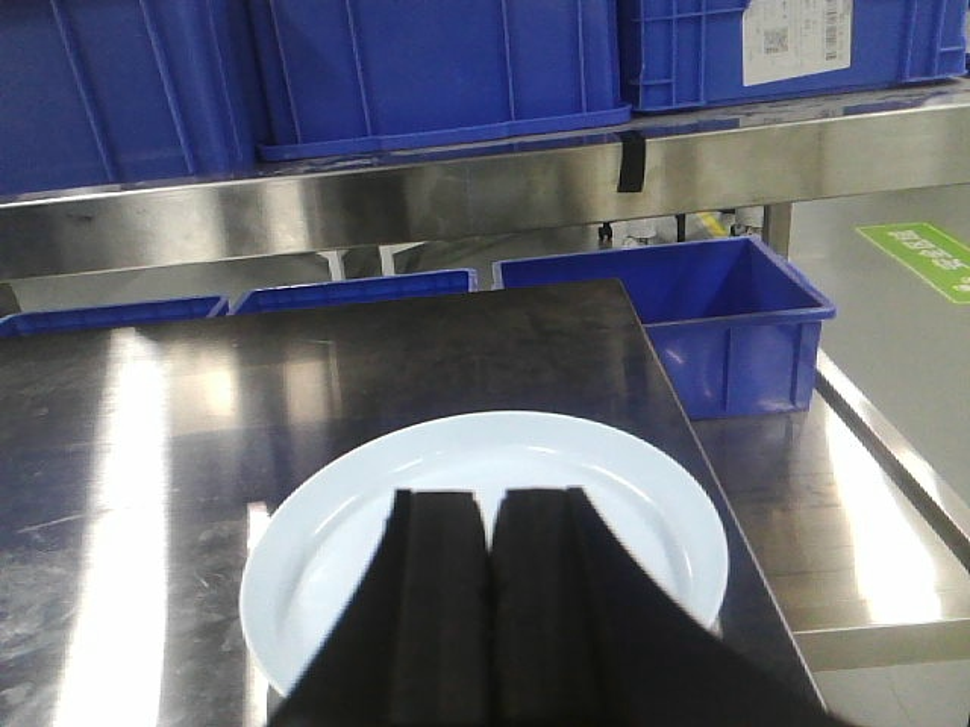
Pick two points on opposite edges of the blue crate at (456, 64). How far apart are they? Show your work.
Physical size ≈ 31.5 cm
Endpoints: (264, 80), (617, 51)
Size in pixels = √((617 - 264)² + (80 - 51)²) = 354 px
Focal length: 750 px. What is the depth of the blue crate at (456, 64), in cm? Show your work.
Depth = focal length × physical size / size in pixels = 750 × 31.5 / 354 = 66.7 cm
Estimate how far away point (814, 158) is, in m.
0.550
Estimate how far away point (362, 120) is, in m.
0.691
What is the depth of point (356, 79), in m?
0.677
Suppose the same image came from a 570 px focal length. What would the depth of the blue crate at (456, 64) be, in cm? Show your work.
Depth = focal length × physical size / size in pixels = 570 × 31.5 / 354 = 50.7 cm
